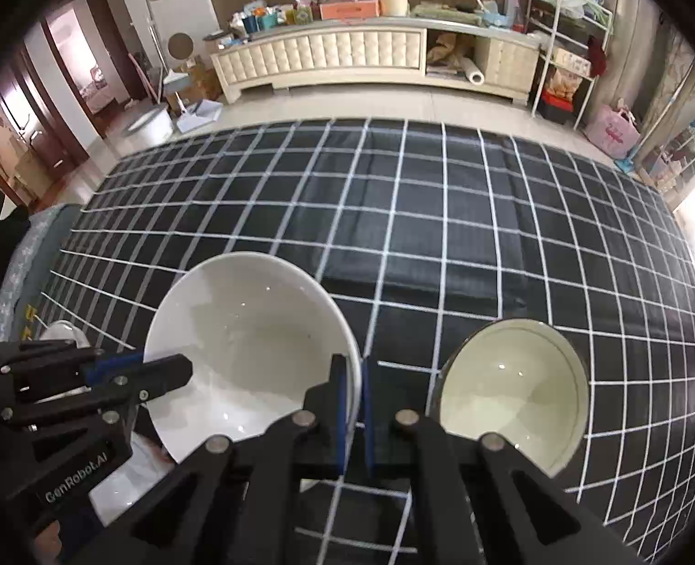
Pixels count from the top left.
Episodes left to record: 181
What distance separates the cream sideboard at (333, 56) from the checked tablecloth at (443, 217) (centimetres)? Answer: 136.7
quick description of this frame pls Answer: A black gripper is over a dark checked tablecloth with a large white bowl and a smaller pale green bowl, with a cream sideboard and cluttered shelves in the room behind.
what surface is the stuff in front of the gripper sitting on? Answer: A black tablecloth with white grid lines
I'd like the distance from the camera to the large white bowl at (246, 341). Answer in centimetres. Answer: 15.3
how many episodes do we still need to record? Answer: 181 episodes
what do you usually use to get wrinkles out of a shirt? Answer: An iron
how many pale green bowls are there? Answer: One
